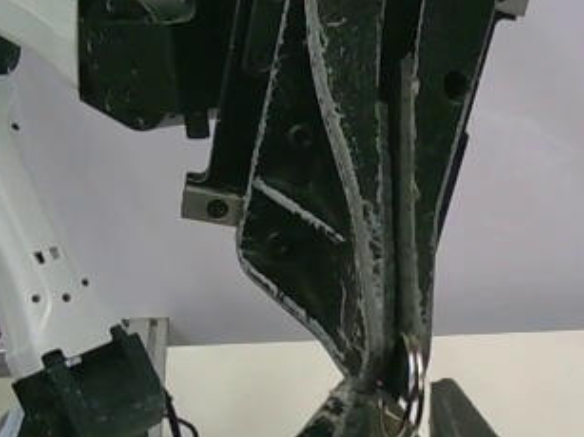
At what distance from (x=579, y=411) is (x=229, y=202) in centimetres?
58.7

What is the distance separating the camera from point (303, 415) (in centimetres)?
68.2

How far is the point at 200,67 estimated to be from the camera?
314 millimetres

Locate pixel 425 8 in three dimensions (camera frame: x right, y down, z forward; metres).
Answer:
(0.034, -0.052, 0.188)

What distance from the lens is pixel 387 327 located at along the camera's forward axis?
0.150 metres

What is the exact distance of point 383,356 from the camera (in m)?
0.148

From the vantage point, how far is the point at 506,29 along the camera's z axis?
773mm

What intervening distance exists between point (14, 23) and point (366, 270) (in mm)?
298

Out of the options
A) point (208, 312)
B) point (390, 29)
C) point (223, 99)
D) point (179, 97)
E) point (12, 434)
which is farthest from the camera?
point (208, 312)

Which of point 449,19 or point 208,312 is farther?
point 208,312

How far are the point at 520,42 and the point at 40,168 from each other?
1.650 ft

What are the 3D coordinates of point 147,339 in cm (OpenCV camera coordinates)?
(-15.2, 13.0, 81.0)

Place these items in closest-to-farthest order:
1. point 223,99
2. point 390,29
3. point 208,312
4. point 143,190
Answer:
point 390,29
point 223,99
point 143,190
point 208,312

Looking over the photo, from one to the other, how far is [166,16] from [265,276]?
16.0 cm

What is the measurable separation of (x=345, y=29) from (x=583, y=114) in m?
0.709

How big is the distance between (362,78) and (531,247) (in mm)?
745

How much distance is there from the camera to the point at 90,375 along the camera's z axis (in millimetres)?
488

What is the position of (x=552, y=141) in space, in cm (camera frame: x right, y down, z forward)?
(29.5, -8.9, 82.3)

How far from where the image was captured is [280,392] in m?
0.716

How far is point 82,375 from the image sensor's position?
48.5 centimetres

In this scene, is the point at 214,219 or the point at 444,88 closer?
the point at 444,88

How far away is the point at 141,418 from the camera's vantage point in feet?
1.651

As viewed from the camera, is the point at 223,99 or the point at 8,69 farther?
the point at 8,69
